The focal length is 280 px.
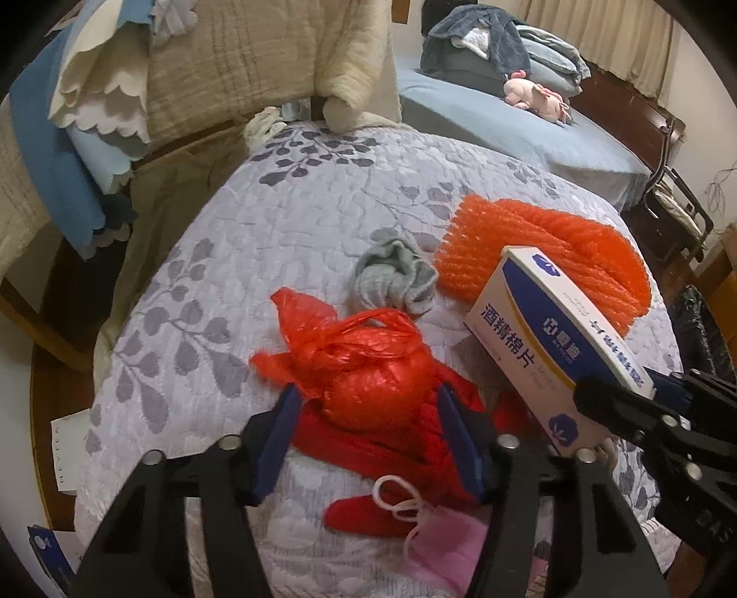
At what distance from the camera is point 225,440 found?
2.92 inches

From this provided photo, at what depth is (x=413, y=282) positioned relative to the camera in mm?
143

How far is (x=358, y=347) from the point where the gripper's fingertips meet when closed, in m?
0.026

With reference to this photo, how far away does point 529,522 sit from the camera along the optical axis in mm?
42

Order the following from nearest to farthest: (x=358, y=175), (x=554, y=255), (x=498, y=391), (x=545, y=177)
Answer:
(x=554, y=255) < (x=498, y=391) < (x=358, y=175) < (x=545, y=177)

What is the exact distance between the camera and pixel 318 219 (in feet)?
0.735

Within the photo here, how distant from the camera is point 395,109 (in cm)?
45.8

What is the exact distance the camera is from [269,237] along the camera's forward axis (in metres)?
0.208

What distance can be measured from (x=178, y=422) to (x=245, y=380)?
0.052 metres

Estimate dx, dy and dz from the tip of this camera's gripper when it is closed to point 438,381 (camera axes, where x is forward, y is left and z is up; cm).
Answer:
(2.0, -3.9, -0.3)

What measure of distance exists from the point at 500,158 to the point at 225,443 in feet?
1.414

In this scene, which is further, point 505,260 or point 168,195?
point 168,195

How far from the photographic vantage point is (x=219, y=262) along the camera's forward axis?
19.1 cm

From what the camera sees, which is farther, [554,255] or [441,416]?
[554,255]

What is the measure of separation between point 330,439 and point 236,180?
26.8 cm

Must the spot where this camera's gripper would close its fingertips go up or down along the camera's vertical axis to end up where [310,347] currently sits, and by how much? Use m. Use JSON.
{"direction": "up", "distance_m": 0.020}

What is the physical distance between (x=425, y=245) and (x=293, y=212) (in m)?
0.115

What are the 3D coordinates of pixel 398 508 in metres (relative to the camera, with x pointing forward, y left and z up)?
(0.106, -0.014, -0.088)

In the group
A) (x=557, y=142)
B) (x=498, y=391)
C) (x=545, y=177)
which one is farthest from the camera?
(x=557, y=142)

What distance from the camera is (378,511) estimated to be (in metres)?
0.112

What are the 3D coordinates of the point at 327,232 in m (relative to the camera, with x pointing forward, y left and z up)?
(0.216, 0.032, 0.065)

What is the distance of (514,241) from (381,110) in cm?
44.6

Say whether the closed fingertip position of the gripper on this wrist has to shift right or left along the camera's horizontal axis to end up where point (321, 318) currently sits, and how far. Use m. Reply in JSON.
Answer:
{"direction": "left", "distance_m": 0.021}

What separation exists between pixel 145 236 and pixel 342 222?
111.7cm

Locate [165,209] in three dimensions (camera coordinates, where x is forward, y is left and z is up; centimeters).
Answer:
(95.0, 90.2, 46.3)

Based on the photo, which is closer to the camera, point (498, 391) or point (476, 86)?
point (498, 391)

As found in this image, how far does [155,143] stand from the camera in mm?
263
